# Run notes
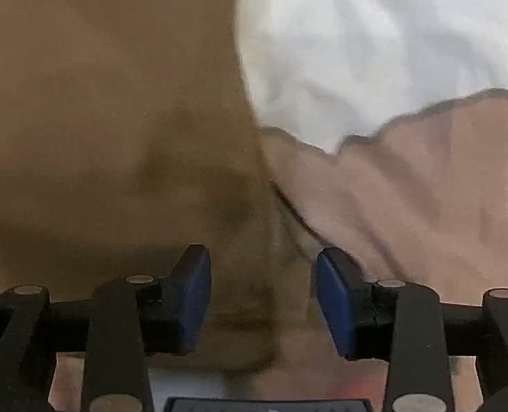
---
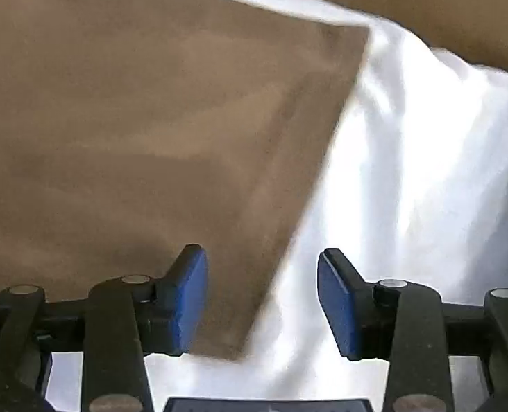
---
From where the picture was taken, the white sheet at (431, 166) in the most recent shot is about 22.0 centimeters away.
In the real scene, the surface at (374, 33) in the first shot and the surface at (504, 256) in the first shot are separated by 8.7 centimeters, point to point.
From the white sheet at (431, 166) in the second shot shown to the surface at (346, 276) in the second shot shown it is 12.6 centimeters.
